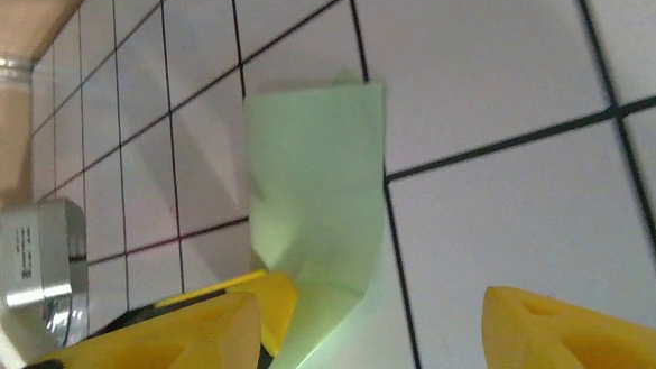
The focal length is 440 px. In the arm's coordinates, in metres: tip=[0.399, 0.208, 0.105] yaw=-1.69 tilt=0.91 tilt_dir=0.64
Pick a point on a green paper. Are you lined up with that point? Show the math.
Green paper: pixel (317, 138)
Where the gripper would land if lowered straight down: (534, 270)
Offset right in the image ≈ -0.110 m
Offset up in the image ≈ 0.062 m
Image right, in the arm's axes = (cos(yaw), sin(yaw)) = (cos(-1.69), sin(-1.69)) = (-0.119, -0.993)
Image up, in the arm's axes = (-sin(yaw), cos(yaw)) = (0.993, -0.119)
Move = offset right × image right + offset up × image up = -0.110 × (-0.119, -0.993) + 0.062 × (0.993, -0.119) = (0.075, 0.102) m
New position = tip + move = (0.399, 0.208) + (0.075, 0.102) = (0.474, 0.310) m
Distance to move = √(0.075² + 0.102²) = 0.127 m
Lined up (within 0.02 m)? 0.127 ≥ 0.02, so no
